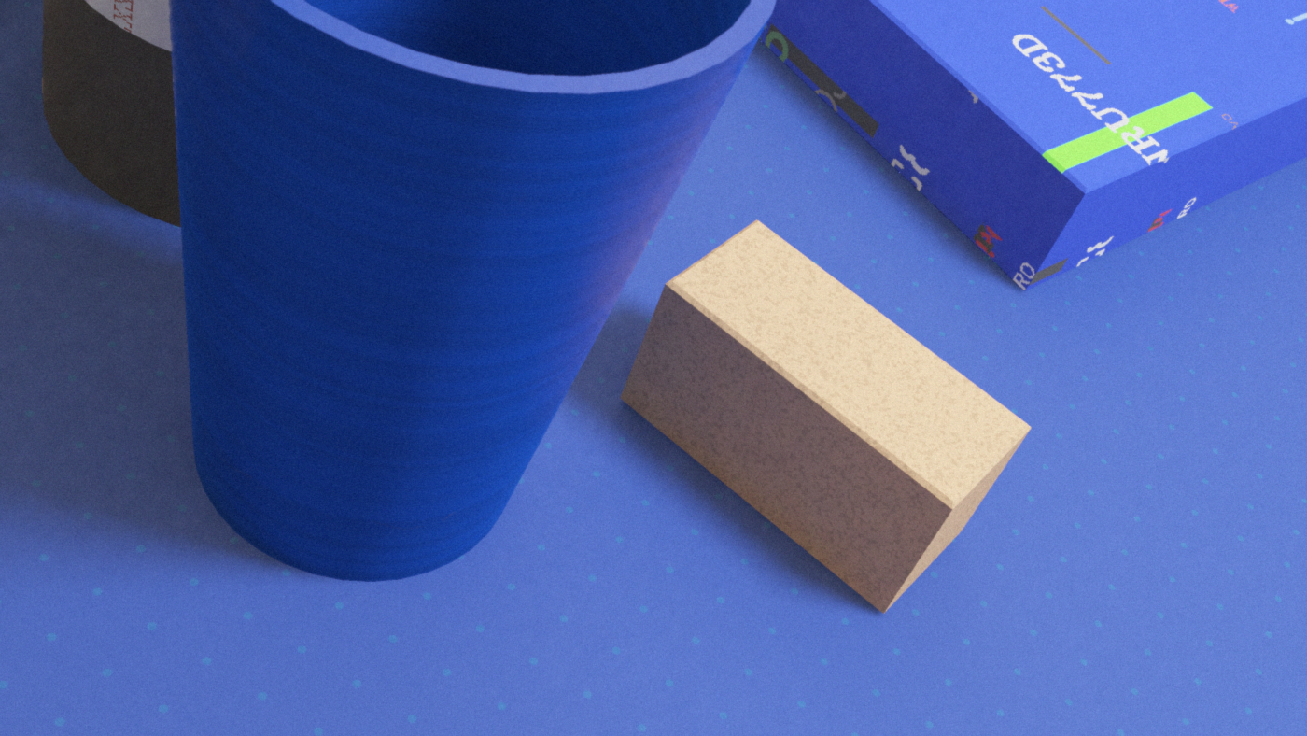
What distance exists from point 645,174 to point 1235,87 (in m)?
0.234

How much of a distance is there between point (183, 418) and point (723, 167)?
13.9 centimetres

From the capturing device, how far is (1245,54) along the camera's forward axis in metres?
0.403

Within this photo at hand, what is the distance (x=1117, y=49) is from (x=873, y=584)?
163 mm

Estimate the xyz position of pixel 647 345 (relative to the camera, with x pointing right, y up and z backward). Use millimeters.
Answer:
(-1, 4, -301)

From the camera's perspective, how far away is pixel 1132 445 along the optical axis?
13.58 inches

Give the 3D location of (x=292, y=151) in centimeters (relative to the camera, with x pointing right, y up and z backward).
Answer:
(-4.3, 2.6, -19.8)

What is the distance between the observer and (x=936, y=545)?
293 millimetres

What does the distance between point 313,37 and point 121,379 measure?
0.122m

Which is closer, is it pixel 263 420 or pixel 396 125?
pixel 396 125

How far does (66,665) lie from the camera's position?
247 millimetres

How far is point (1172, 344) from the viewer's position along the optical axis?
37.1 cm

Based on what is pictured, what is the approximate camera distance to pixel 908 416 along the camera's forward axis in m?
0.284

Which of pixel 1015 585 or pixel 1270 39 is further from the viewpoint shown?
pixel 1270 39

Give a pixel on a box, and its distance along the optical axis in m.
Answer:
[820,411], 0.282 m

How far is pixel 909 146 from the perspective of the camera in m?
0.380

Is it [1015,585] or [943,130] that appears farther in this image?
[943,130]

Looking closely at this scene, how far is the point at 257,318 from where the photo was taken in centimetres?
22.6
